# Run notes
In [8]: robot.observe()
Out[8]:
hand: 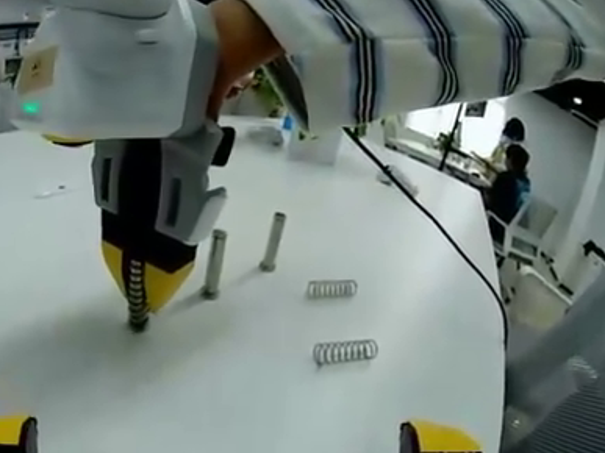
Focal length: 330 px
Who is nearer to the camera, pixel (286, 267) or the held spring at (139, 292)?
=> held spring at (139, 292)
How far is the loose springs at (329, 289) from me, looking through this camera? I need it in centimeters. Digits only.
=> 30.9
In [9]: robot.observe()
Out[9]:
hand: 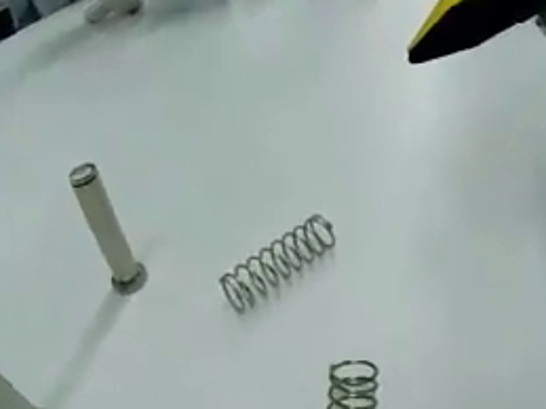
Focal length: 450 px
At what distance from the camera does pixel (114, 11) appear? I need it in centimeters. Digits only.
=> 76.7
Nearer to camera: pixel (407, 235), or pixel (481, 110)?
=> pixel (407, 235)
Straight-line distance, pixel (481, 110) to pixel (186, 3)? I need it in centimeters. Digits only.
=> 55.8
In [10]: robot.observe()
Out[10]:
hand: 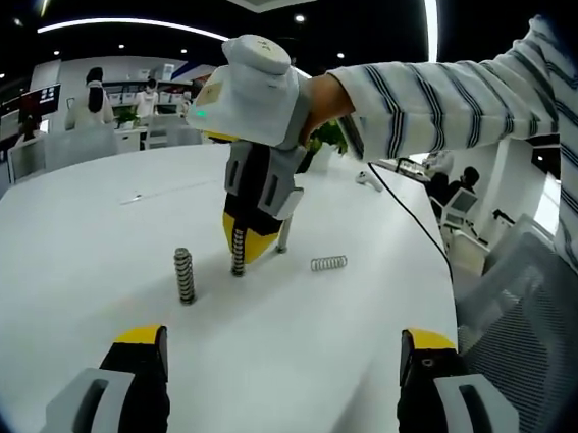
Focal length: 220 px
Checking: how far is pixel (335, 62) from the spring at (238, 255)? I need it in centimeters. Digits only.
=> 582.2
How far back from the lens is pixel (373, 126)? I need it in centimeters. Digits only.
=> 16.0
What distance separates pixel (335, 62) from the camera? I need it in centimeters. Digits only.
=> 432.0
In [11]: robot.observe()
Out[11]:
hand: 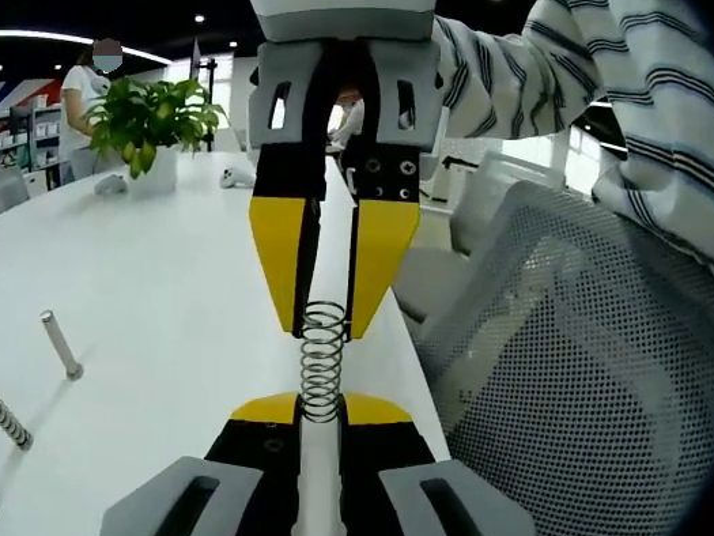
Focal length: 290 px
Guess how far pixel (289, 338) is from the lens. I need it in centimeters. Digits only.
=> 23.0
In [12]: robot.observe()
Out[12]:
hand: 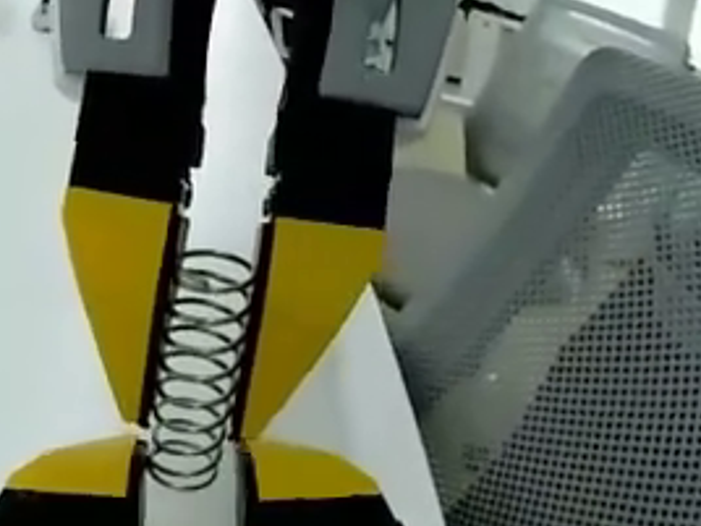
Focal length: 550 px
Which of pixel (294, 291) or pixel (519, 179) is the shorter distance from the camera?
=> pixel (294, 291)
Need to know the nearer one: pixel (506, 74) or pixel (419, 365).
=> pixel (419, 365)
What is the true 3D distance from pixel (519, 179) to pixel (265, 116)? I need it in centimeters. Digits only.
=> 31.0
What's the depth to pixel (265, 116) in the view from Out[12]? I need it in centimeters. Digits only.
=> 49.3
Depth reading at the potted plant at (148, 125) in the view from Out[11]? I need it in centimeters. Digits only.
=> 47.2
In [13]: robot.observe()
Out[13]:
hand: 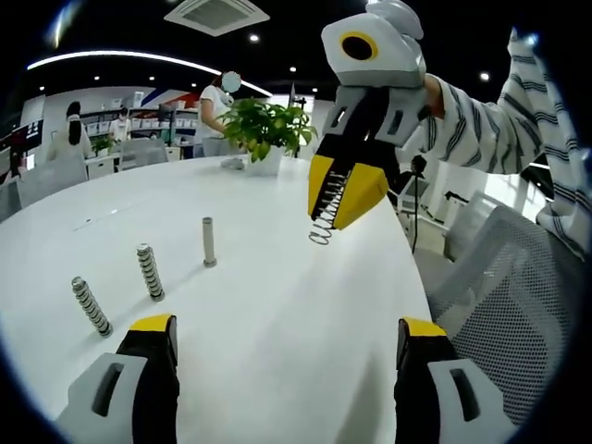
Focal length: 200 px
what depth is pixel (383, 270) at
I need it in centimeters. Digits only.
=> 25.7
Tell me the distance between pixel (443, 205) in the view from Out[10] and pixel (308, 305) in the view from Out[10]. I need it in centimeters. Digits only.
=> 257.9
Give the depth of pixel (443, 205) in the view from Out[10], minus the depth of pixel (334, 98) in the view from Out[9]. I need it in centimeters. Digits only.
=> 173.1
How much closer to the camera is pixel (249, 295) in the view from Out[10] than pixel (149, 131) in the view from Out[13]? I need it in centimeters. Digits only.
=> 368.1
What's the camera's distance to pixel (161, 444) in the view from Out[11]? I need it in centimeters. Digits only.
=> 11.6
